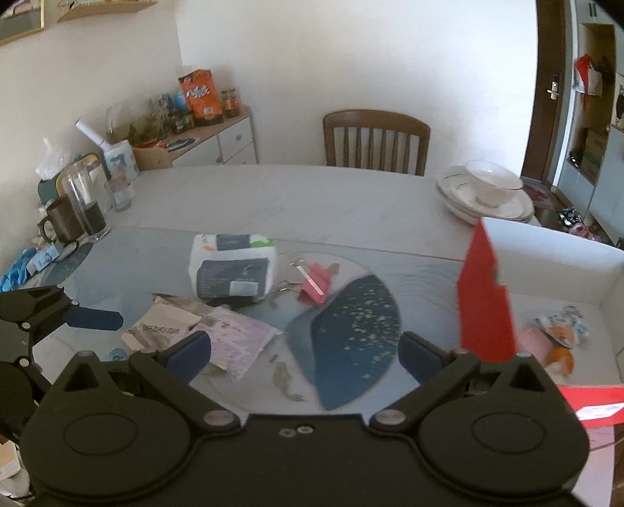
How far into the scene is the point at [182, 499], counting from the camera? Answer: 3.3 centimetres
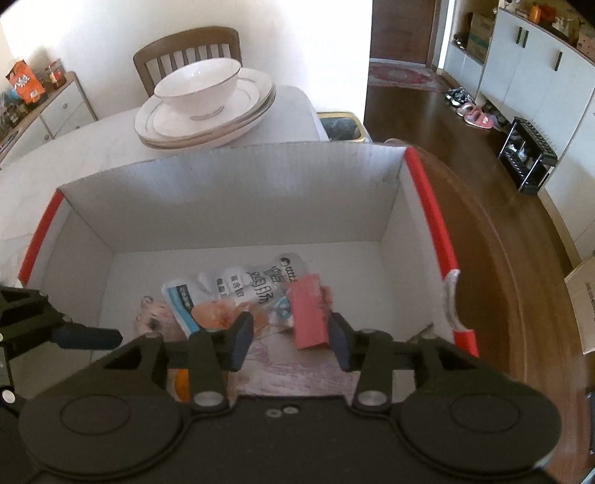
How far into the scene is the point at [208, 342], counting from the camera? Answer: 8.8 centimetres
